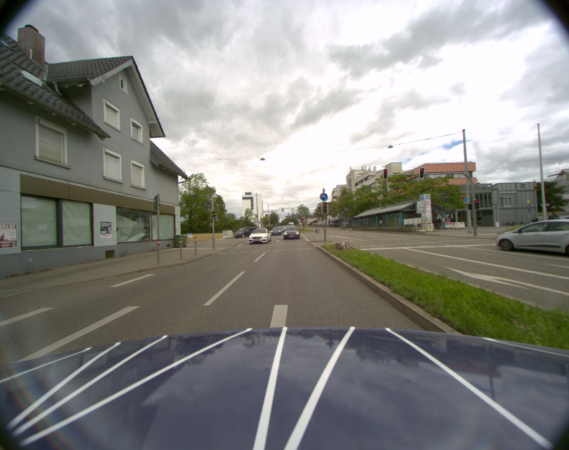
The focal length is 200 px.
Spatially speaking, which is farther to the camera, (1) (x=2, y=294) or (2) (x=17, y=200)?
(2) (x=17, y=200)

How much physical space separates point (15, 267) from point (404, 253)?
1638 cm

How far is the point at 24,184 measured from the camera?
7.33 meters

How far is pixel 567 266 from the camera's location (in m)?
6.79

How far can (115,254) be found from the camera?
35.9ft

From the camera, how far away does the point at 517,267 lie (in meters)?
6.83

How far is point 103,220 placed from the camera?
1031 centimetres

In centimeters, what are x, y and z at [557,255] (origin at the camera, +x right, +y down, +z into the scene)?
(1081, 111, 795)

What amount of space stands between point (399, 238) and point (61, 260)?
77.9 ft

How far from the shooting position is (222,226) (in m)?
58.1

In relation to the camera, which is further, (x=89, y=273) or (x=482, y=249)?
(x=482, y=249)

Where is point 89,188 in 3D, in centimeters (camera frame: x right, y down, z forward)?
(-950, -188, 968)

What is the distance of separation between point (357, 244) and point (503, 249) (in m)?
7.72

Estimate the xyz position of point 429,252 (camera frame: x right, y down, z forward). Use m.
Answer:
(7.80, 1.35, 10.82)

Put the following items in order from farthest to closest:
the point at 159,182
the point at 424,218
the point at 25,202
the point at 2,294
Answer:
the point at 424,218
the point at 159,182
the point at 25,202
the point at 2,294

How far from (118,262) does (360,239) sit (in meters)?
18.8

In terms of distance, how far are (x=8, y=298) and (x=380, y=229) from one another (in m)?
37.4

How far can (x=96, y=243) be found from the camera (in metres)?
9.93

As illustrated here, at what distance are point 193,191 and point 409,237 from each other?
50111 mm

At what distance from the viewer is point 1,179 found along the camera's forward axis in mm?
6757

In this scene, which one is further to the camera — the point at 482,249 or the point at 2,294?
the point at 482,249

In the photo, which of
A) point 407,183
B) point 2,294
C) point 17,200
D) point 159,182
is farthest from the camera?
point 407,183

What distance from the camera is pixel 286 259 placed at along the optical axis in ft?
33.1
